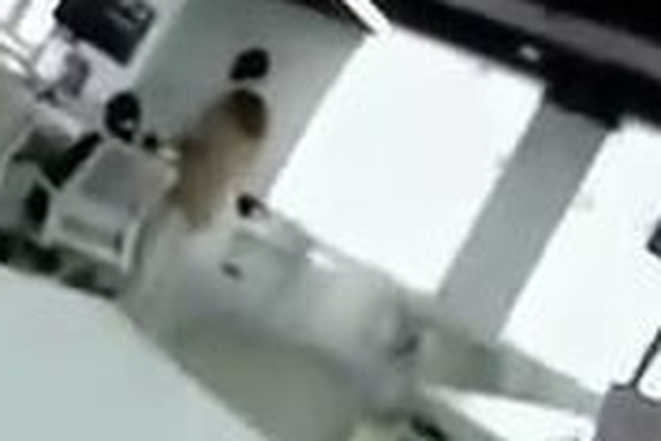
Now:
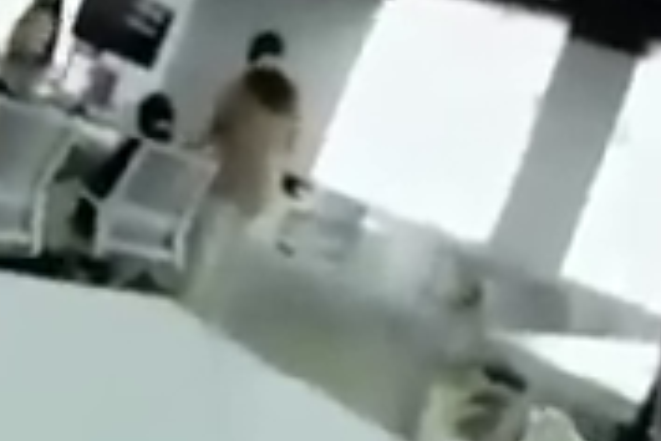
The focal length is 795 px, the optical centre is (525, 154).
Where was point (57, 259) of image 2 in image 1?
[3, 241]
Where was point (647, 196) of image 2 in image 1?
[599, 272]
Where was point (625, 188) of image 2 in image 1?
[577, 261]
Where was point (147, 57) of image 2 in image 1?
[123, 54]
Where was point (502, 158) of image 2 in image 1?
[458, 211]
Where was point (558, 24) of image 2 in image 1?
[534, 87]
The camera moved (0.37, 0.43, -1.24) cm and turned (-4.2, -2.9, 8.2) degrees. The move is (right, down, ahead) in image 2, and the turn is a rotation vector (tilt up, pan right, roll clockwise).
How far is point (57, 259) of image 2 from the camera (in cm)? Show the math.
Same point in image 1: (3, 241)
Lens distortion: too large to triangulate
Depth by eye ≈ 276.9 cm
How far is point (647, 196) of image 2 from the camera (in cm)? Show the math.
Same point in image 1: (599, 272)
Lens distortion: small
Without the rotation = (599, 272) rotated by (4.2, 2.9, -8.2) degrees = (651, 199)
Parallax in x = 651 − 647 = 4 px, too small to triangulate
Depth by eye ≈ 494.4 cm
